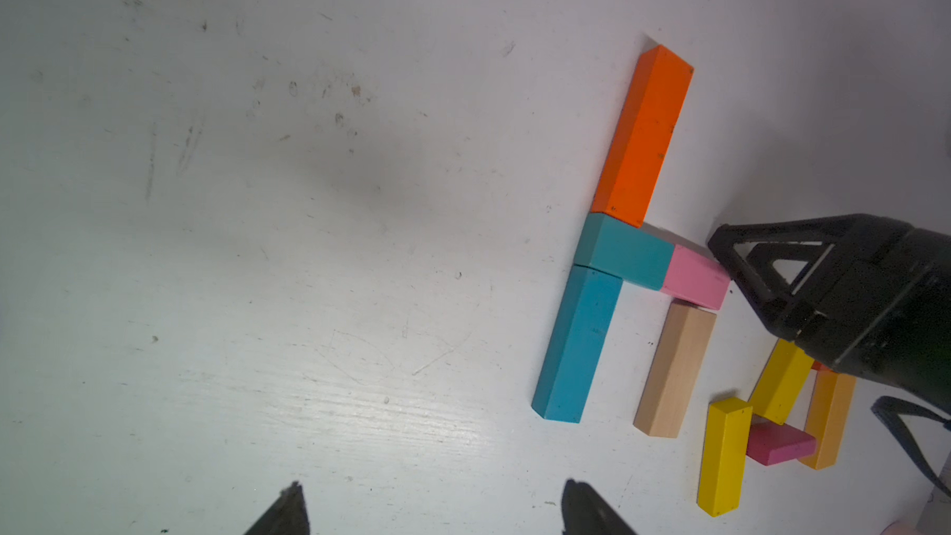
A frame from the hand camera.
In the wrist view, how should the gripper be shifted to sit in line with the short teal block at 592,287? right: 8.9 cm, up: 0.1 cm
How far should you strafe to line up with the orange bar at 662,75? right: 12.3 cm
how much left or right till im lined up with the yellow block at 728,420 right: 22.2 cm
What distance is the pink block at 697,281 from the camera at? ~23.4 cm
Does the pink block at 697,281 sit on the left-hand side of the gripper in this picture? no
Does the TCP fall short of the short teal block at 592,287 after 27 cm along its heading? no
